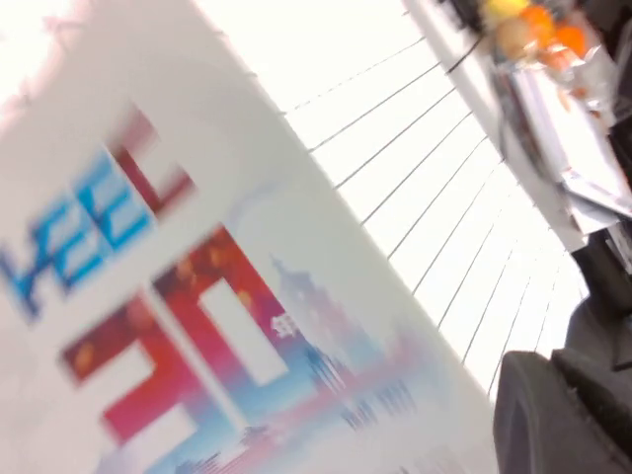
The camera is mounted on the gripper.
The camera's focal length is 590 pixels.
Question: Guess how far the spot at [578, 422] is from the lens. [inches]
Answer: 3.3 in

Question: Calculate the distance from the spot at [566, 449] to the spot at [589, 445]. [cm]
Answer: 0.3 cm

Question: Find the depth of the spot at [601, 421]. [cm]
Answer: 8.8 cm

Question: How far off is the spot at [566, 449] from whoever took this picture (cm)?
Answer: 7.7 cm

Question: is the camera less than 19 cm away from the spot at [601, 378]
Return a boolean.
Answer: true

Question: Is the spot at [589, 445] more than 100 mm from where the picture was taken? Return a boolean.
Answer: false

